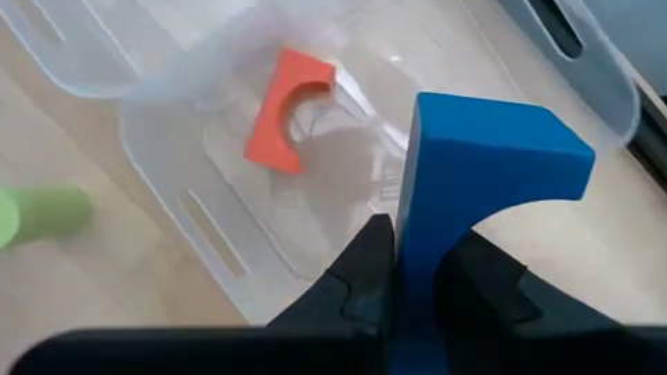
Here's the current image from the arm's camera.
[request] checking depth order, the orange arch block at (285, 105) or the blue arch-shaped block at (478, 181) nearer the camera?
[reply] The blue arch-shaped block
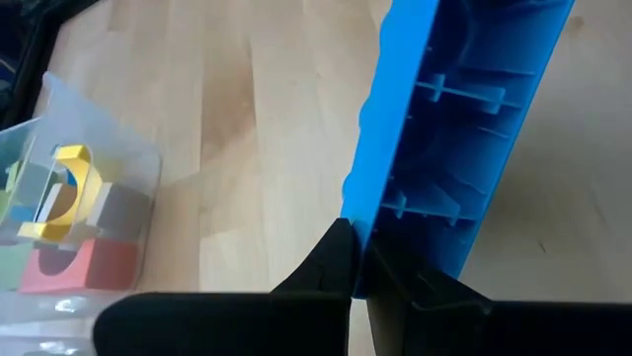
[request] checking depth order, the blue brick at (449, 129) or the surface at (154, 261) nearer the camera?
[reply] The blue brick at (449, 129)
